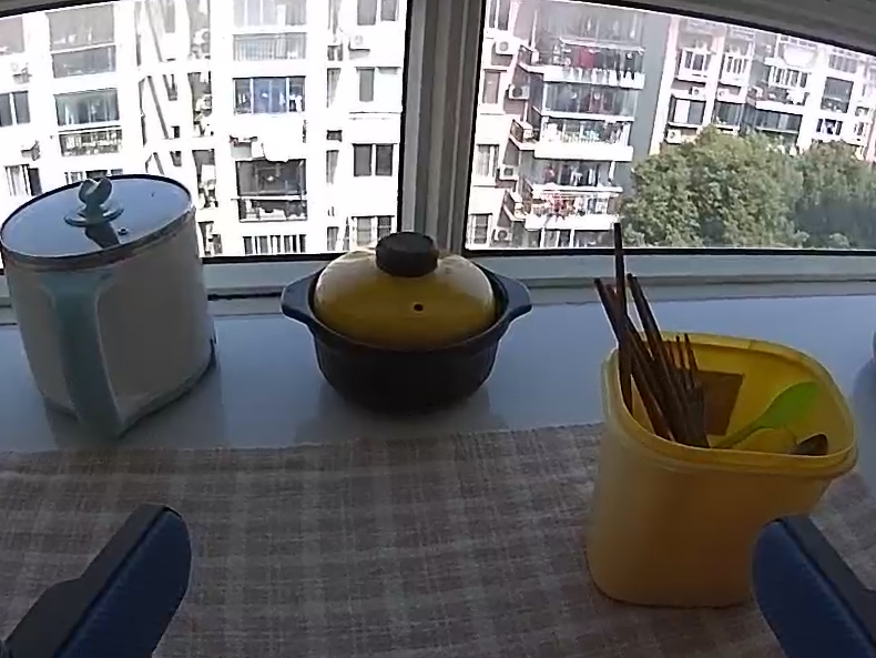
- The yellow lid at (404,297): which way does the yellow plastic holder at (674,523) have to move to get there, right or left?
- Left.
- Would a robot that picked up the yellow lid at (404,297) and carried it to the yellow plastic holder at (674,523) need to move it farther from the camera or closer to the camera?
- Closer.
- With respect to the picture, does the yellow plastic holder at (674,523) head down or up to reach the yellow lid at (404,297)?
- Up.
